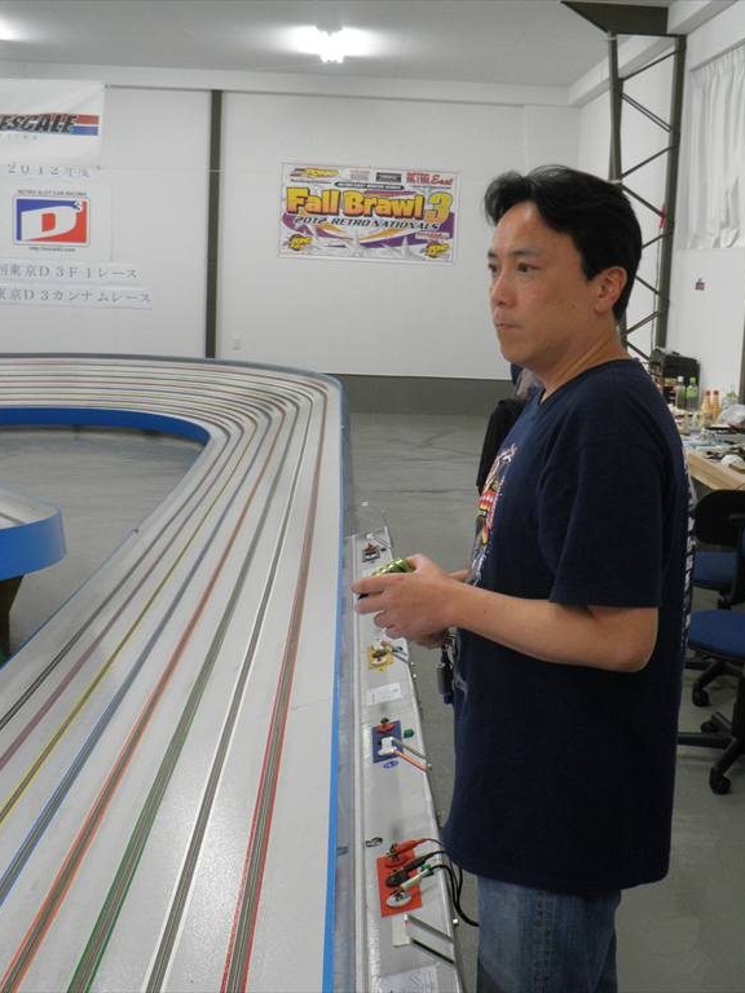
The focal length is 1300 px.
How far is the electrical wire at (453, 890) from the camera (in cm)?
185.0
